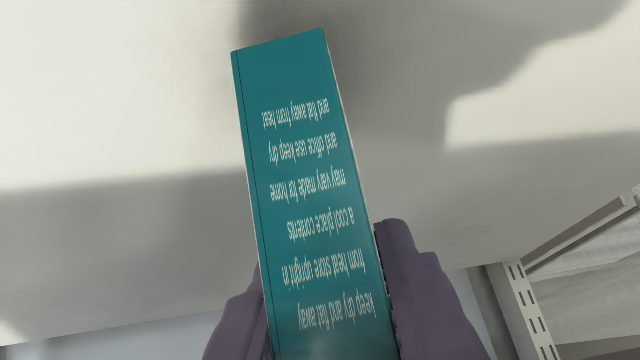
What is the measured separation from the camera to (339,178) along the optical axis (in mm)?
132

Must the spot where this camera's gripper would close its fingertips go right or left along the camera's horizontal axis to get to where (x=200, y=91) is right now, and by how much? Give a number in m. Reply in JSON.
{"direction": "left", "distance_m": 0.055}

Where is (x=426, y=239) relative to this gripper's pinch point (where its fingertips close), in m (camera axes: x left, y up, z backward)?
(-0.090, -0.024, -0.275)

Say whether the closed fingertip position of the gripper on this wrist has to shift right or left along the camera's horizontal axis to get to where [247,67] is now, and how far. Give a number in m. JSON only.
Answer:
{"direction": "left", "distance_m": 0.028}

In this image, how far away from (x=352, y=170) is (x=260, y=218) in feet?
0.089

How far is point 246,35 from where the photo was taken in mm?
181

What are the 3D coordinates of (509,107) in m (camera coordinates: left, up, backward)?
(-0.102, 0.039, -0.271)

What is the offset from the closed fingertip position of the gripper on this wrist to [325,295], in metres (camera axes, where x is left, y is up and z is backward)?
(0.006, 0.002, 0.062)

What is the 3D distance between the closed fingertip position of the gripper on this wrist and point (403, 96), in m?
0.095

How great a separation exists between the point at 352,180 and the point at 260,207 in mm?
25

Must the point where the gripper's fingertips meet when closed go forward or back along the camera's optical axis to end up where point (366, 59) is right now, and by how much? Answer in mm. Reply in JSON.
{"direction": "forward", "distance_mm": 25}

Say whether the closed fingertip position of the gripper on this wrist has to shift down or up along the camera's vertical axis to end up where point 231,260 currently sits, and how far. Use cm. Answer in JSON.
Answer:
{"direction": "down", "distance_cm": 3.3}

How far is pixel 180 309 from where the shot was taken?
0.488 m

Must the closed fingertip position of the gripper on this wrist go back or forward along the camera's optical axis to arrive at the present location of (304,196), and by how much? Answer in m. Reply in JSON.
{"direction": "back", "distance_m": 0.051}

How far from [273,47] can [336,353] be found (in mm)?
89

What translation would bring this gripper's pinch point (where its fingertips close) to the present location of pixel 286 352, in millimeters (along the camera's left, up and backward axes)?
(15, -10, 65)

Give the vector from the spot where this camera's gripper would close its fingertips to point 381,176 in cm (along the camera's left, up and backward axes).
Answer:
(-3.1, 3.2, -13.1)

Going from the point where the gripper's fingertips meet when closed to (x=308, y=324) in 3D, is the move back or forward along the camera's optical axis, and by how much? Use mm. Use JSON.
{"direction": "back", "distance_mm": 64}

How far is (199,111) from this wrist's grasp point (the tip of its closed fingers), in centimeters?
8.9

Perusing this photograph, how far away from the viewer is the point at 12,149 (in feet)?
0.691
